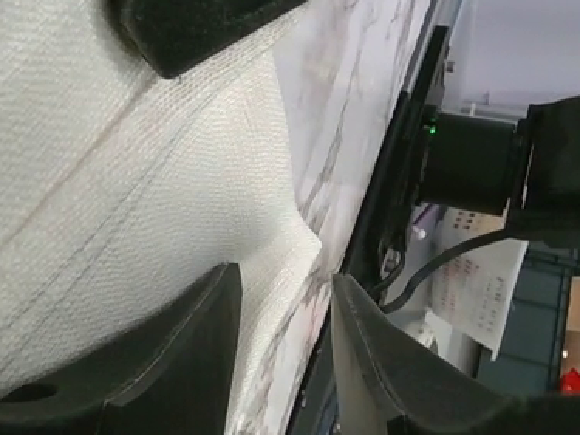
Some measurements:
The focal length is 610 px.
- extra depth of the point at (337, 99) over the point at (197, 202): 4.1 inches.
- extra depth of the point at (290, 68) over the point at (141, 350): 3.0 inches.
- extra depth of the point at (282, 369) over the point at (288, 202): 2.2 inches.
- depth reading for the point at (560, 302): 92.1 inches.
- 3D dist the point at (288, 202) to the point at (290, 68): 1.5 inches.
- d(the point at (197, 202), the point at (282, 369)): 4.9 inches.
